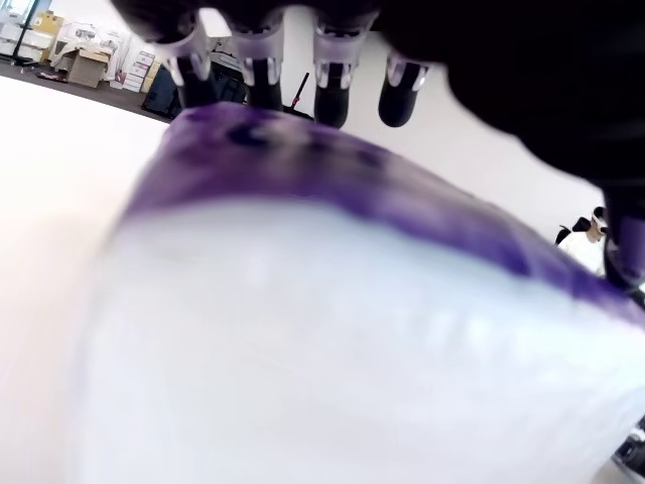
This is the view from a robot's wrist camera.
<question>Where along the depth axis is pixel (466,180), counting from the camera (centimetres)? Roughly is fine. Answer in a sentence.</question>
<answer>The estimated depth of pixel (466,180) from the camera is 369 centimetres.</answer>
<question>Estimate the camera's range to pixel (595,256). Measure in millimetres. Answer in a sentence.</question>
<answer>The distance from the camera to pixel (595,256) is 2282 millimetres.</answer>
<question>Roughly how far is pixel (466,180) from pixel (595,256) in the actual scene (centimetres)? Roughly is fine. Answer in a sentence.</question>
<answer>Pixel (466,180) and pixel (595,256) are 162 centimetres apart.</answer>
